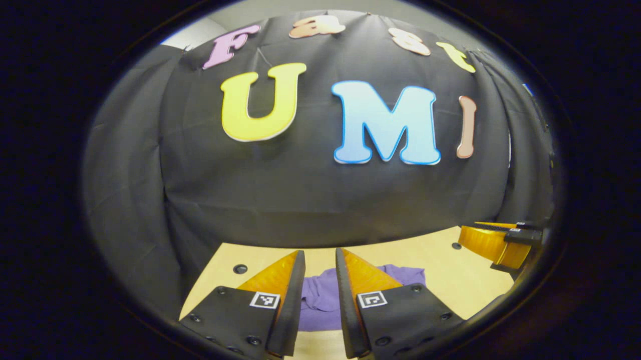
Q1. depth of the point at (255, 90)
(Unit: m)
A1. 0.389 m

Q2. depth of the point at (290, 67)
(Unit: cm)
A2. 35.2 cm

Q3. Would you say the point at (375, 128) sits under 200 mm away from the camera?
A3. No

